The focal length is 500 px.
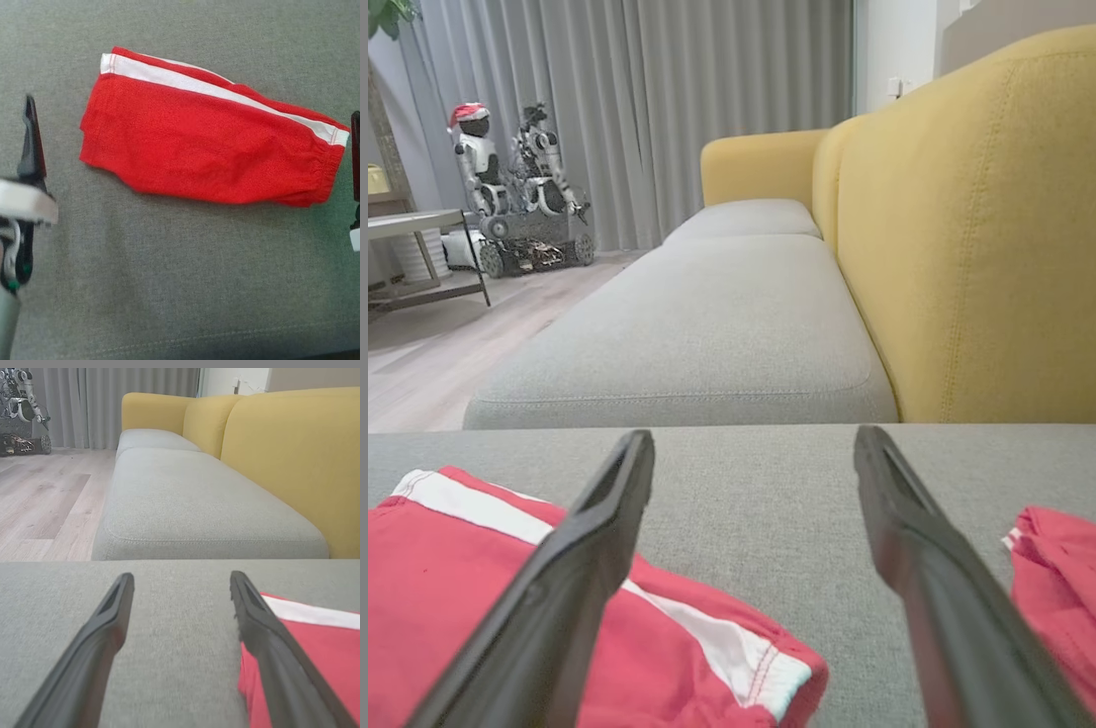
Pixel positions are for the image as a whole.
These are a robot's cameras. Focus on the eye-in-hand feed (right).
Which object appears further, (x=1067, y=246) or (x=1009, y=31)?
(x=1009, y=31)

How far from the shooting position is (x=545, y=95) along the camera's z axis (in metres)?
3.51

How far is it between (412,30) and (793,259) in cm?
370.8

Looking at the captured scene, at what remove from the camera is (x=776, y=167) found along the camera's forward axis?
2693 mm

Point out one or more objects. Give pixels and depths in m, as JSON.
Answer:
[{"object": "garment", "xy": [404, 606], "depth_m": 0.215}]

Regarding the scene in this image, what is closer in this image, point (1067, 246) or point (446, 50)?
point (1067, 246)

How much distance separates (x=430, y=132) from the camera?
11.804 ft

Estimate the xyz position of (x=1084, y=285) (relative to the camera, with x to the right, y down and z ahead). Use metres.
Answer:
(0.314, -0.070, 0.435)

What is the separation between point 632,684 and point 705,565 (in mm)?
108

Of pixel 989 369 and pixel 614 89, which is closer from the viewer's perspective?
pixel 989 369

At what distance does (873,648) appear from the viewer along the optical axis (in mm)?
209

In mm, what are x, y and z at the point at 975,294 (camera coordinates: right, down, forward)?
(230, -65, 468)

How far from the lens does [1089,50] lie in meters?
0.40

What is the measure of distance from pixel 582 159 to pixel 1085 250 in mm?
3718

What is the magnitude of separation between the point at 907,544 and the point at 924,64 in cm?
195.6

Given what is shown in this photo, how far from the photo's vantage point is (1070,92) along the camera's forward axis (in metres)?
0.40

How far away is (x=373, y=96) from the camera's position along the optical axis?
2.97 m

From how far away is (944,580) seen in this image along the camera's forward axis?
0.07 m
